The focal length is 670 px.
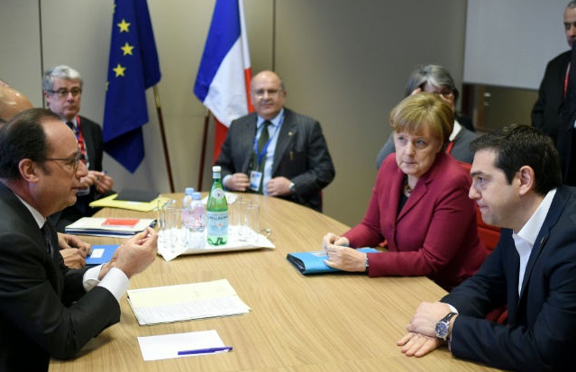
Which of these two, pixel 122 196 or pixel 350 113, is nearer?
pixel 122 196

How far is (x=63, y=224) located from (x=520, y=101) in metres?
3.70

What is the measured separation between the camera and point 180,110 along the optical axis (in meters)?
5.59

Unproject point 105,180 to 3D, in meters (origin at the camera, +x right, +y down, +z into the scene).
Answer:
(-1.11, -0.03, 4.07)

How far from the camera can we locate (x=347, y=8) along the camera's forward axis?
581 centimetres

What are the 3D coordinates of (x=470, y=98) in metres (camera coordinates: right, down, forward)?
(1.67, -0.80, 6.16)

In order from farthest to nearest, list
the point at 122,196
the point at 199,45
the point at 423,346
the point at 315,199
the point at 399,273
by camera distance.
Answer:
1. the point at 199,45
2. the point at 315,199
3. the point at 122,196
4. the point at 399,273
5. the point at 423,346

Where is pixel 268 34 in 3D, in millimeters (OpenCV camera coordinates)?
(-169, -1287, 5688)

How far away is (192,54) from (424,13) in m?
2.12

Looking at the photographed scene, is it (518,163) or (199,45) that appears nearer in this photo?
(518,163)

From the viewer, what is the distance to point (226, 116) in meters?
5.29

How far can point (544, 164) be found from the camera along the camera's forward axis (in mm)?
1887

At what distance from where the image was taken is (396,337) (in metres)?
1.96

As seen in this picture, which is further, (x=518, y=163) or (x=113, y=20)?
(x=113, y=20)

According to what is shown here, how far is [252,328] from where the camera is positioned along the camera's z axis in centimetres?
201

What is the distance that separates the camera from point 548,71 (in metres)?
4.75

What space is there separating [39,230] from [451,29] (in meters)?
4.98

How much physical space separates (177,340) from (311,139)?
112 inches

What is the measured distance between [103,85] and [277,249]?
3.09m

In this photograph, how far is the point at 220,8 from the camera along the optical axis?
5.26 meters

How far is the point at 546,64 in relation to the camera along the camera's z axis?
5110mm

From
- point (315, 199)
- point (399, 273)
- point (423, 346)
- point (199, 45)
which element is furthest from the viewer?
point (199, 45)

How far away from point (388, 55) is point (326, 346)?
4485mm
